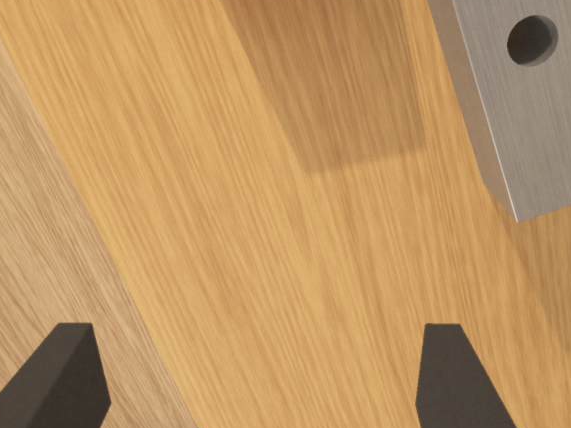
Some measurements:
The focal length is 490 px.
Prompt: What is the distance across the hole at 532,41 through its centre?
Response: about 2.2 cm

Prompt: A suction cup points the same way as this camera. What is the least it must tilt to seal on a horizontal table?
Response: about 25 deg

